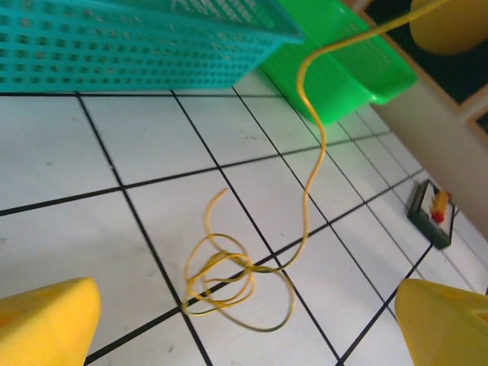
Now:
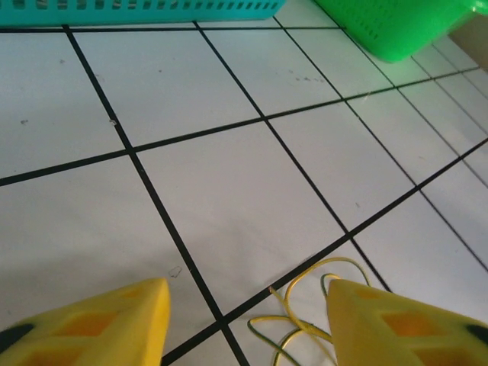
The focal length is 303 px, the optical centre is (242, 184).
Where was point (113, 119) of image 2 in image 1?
[111, 164]
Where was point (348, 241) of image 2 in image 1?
[272, 259]
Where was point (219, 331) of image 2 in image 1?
[179, 312]
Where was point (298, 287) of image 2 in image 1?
[234, 288]
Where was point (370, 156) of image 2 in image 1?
[296, 199]
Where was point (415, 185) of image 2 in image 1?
[327, 222]
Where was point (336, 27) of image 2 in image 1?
[281, 96]
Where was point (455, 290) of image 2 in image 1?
[346, 297]
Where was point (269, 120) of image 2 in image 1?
[222, 169]
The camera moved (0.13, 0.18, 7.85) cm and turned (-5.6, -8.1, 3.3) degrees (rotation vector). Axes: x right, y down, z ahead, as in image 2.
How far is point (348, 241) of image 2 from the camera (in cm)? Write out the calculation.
Match in image 1: (272, 259)
Lens distortion: small
Corrected for the turn = (272, 259) rotated by (5.6, 8.1, -3.3) degrees = (319, 227)
Parallax in x = 319 - 348 = -29 px
Pixels from centre = 319 - 242 = 77 px
Depth = (focal length * move right - pixels from centre * move ahead) / parallax = (303 * 0.13 - 77 * 7.85) / (-29) = (39.39 - 604.45) / (-29) = -565.06 / (-29) = 19.5 cm
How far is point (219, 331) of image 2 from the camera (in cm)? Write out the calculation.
Match in image 1: (179, 312)
Lens distortion: small
Corrected for the turn = (179, 312) rotated by (5.6, 8.1, -3.3) degrees = (230, 279)
Parallax in y = 279 - 331 = -52 px
Pixels from centre = 279 - 184 = 95 px
Depth = (focal length * move down - pixels from centre * move ahead) / parallax = (303 * 0.18 - 95 * 7.85) / (-52) = (54.54 - 745.75) / (-52) = -691.21 / (-52) = 13.3 cm
